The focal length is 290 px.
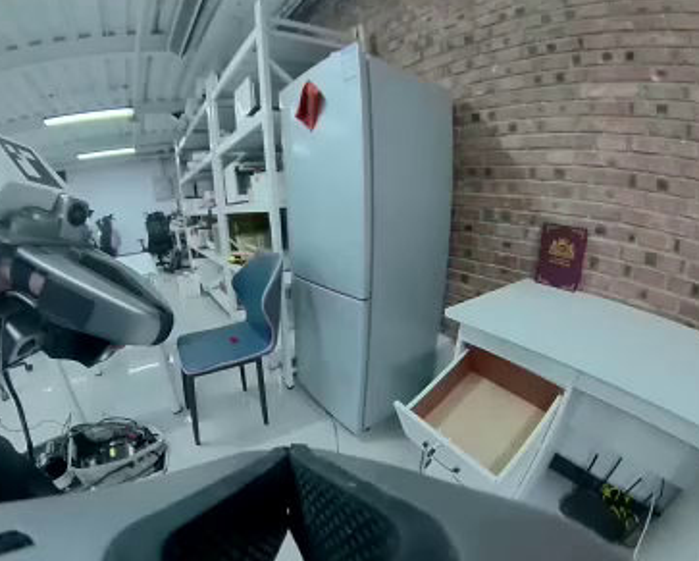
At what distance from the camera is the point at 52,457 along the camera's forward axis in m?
0.67

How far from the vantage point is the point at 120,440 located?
94.4cm

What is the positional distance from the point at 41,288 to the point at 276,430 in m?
1.33

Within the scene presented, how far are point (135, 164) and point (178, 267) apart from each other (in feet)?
7.26

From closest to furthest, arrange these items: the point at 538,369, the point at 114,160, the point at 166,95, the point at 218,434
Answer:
the point at 538,369 → the point at 218,434 → the point at 166,95 → the point at 114,160

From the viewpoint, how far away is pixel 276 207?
4.228ft

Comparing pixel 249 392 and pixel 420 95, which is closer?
pixel 420 95

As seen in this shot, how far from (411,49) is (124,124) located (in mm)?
4830

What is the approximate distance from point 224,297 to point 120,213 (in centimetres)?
355.0

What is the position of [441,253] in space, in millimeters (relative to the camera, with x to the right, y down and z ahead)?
(410, -121, 1294)

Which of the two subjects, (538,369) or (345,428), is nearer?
(538,369)

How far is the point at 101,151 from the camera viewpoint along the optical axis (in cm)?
368.5

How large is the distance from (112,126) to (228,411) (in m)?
5.13

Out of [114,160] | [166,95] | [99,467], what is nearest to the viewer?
[99,467]

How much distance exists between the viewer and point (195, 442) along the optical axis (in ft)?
3.52

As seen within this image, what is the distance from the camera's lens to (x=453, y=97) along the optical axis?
3.956 feet

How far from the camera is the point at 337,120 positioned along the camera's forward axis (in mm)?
931

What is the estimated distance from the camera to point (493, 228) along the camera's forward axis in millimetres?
1205

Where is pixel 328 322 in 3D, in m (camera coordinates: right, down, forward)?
(-0.088, 0.180, 1.225)

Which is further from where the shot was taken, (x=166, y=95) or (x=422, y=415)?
(x=166, y=95)

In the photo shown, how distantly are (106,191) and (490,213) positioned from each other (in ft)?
18.61

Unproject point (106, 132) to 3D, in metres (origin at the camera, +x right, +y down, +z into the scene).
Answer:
(-3.982, -2.665, 3.619)

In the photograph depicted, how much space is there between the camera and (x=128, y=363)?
1.64 metres
